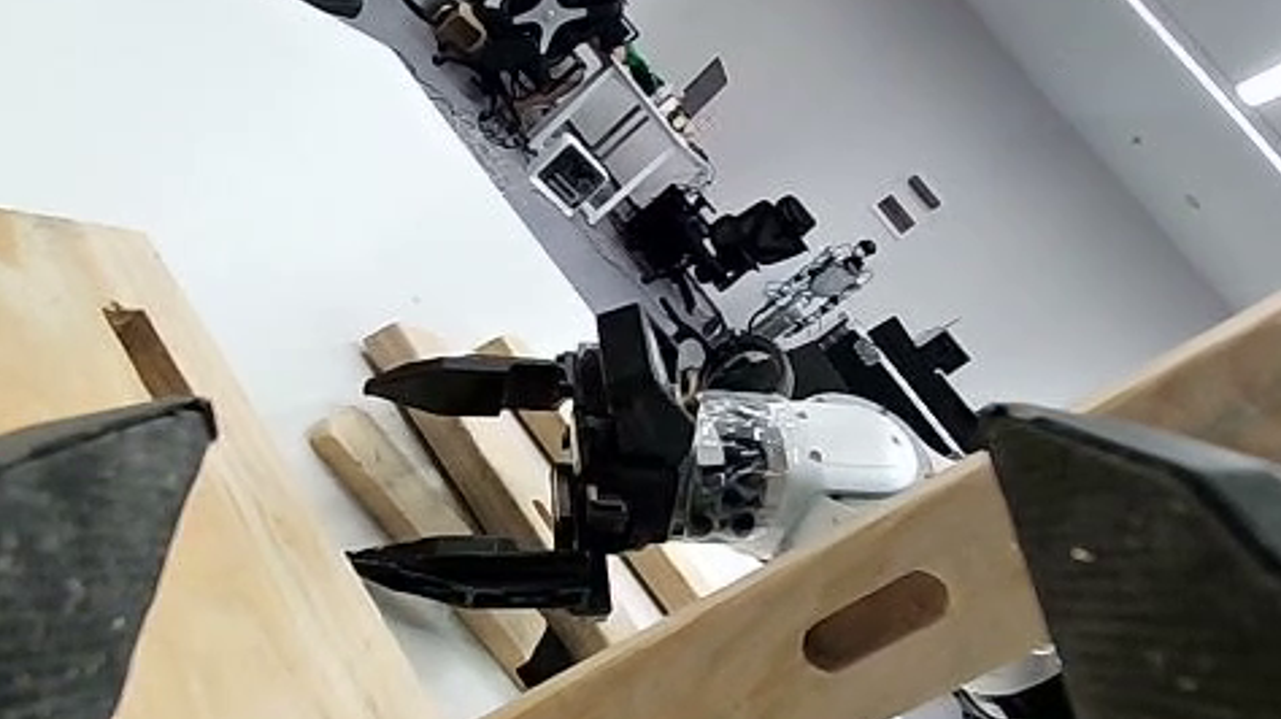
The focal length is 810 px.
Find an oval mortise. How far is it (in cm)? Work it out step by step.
Position in the image: (909, 606)
Endpoints: (805, 656), (945, 585)
Size in the image = √((945 - 805)² + (656 - 585)²) = 157 px
Physical size ≈ 3.6 cm
Depth = focal length × physical size / size in the image = 810 × 3.6 / 157 = 18.6 cm
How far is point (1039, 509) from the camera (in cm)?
8.0
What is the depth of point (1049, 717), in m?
0.31
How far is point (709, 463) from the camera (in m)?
0.31
